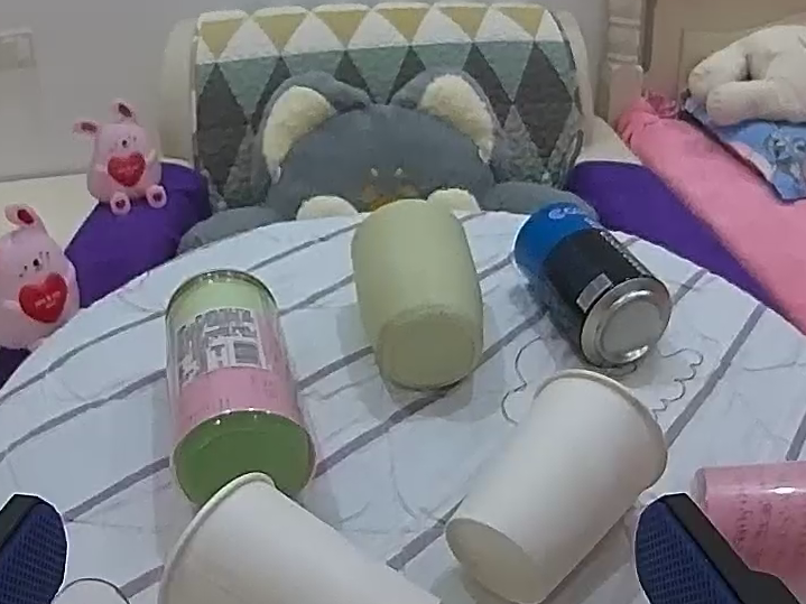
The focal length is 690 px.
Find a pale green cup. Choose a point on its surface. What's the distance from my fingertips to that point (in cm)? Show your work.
Where the fingertips would meet: pixel (344, 482), depth ≈ 13.1 cm
Pale green cup: pixel (417, 298), depth ≈ 37.2 cm
Forward = object depth − fingertip depth = 37.2 − 13.1 = 24.1 cm
Right of the fingertips ≈ 3.9 cm
Down from the fingertips ≈ -3.7 cm
Straight-line distance = √(forward² + right² + down²) = √(24.1² + 3.9² + (-3.7)²) = 24.7 cm
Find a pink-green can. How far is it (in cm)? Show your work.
Location: (239, 387)
Opposite edges: (167, 392), (295, 380)
Apparent size = √((295 − 167)² + (392 − 380)²) = 129 px
Physical size ≈ 6.1 cm
Distance from the camera = focal length × physical size / apparent size = 690 × 6.1 / 129 = 32.6 cm
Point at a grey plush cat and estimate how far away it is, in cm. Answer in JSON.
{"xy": [371, 146], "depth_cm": 99.3}
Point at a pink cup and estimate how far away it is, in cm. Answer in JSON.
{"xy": [776, 522], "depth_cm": 22.5}
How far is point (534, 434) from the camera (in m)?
0.277
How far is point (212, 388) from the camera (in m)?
0.301
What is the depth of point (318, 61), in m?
1.089
